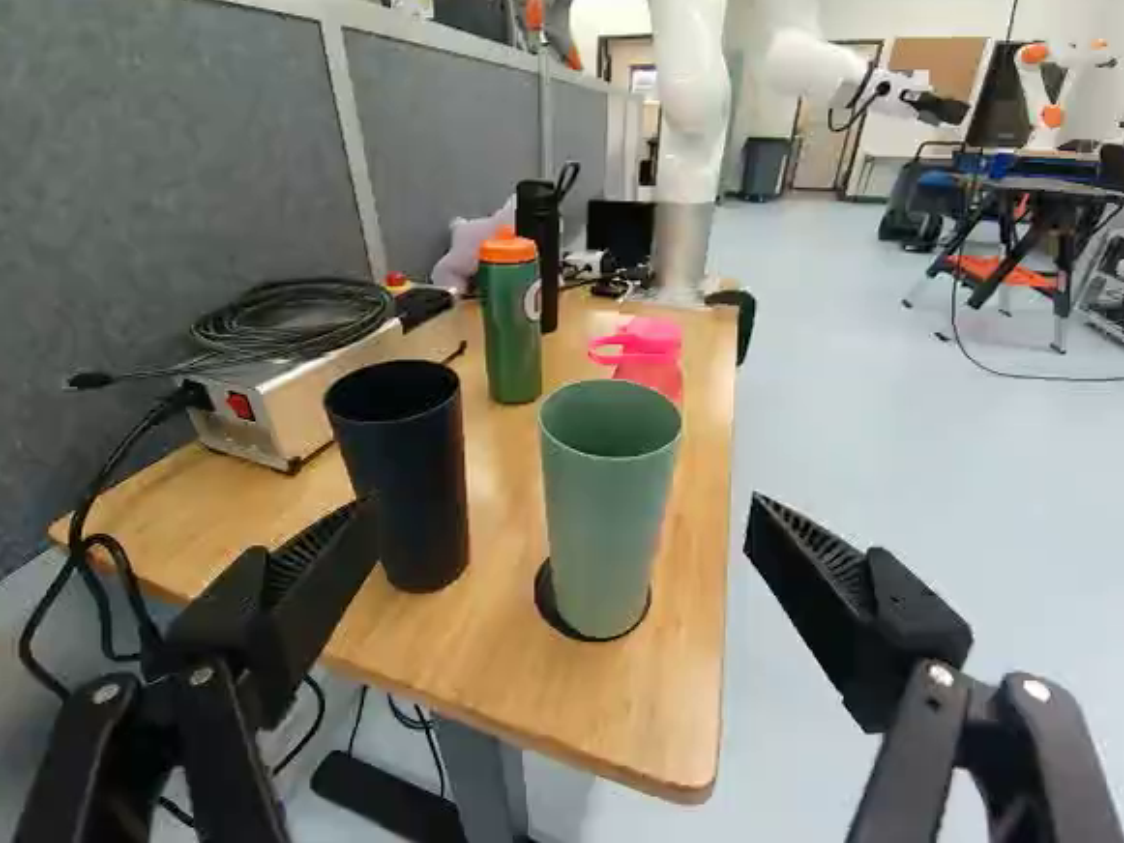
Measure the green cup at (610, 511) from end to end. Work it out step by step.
Physical size: about 18.0 cm
Edges: (610, 379), (610, 637)
Apparent size = 637 - 379 = 258 px
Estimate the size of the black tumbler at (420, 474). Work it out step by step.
Physical size: about 17.5 cm
Edges: (380, 363), (457, 576)
Apparent size = sqrt((457 - 380)^2 + (576 - 363)^2) = 226 px
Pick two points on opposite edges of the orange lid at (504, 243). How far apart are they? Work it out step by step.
Physical size: about 5.9 cm
Edges: (482, 243), (534, 243)
Apparent size = 534 - 482 = 52 px
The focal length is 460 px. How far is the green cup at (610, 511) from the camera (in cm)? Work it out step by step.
Depth = focal length * physical size / apparent size = 460 * 18.0 / 258 = 32.1 cm
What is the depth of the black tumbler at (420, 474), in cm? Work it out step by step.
Depth = focal length * physical size / apparent size = 460 * 17.5 / 226 = 35.6 cm
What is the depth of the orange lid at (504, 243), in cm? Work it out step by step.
Depth = focal length * physical size / apparent size = 460 * 5.9 / 52 = 52.2 cm
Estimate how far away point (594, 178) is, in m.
1.98
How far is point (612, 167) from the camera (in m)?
2.24
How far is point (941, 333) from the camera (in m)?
2.71
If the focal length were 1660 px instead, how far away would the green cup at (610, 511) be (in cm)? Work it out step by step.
Depth = focal length * physical size / apparent size = 1660 * 18.0 / 258 = 115.8 cm
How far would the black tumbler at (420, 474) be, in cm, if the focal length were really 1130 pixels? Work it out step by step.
Depth = focal length * physical size / apparent size = 1130 * 17.5 / 226 = 87.5 cm
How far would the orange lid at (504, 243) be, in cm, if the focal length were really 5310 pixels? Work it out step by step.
Depth = focal length * physical size / apparent size = 5310 * 5.9 / 52 = 602.5 cm
